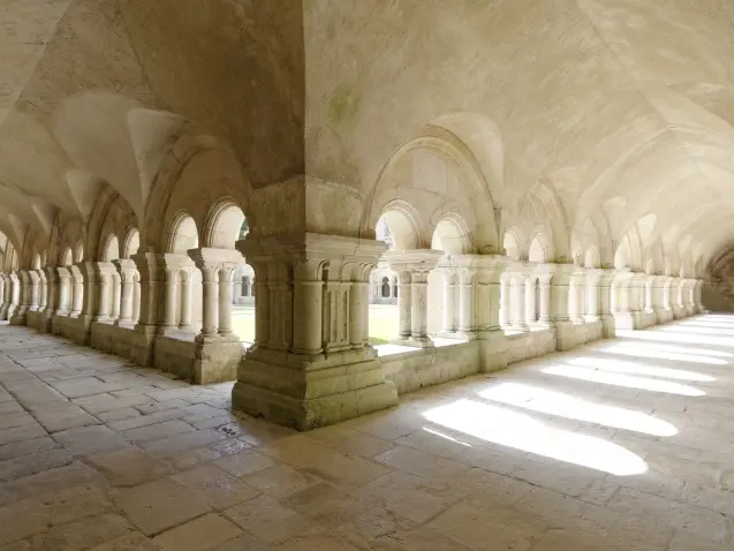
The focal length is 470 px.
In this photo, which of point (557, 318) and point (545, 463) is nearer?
point (545, 463)

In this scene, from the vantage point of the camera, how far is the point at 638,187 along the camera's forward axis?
1104cm

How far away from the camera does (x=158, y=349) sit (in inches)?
259

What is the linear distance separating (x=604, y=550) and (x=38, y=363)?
7426 mm

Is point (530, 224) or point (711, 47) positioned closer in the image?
point (711, 47)

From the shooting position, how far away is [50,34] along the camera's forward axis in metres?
4.28

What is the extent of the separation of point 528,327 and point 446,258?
2.44 meters

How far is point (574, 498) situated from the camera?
8.96ft

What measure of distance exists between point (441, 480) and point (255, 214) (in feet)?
9.92

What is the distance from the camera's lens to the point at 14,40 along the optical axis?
419 centimetres

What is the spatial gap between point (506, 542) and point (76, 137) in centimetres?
712

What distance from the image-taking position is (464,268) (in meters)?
6.87

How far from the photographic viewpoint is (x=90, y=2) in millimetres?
3923

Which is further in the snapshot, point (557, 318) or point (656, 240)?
point (656, 240)

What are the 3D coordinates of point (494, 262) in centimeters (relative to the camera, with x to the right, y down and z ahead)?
(181, -19, 697)

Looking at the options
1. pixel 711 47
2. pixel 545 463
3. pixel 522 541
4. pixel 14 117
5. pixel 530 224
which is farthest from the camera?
pixel 530 224

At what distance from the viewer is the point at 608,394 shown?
5495mm

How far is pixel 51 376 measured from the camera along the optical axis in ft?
18.9

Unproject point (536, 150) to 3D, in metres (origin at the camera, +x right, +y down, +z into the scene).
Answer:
(2.44, -1.82, 7.12)

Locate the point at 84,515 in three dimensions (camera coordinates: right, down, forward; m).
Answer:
(-1.45, 1.24, 2.30)

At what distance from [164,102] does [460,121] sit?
357 cm

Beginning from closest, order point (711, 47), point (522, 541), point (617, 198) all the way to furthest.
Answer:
point (522, 541)
point (711, 47)
point (617, 198)

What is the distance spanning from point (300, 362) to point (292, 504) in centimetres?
175
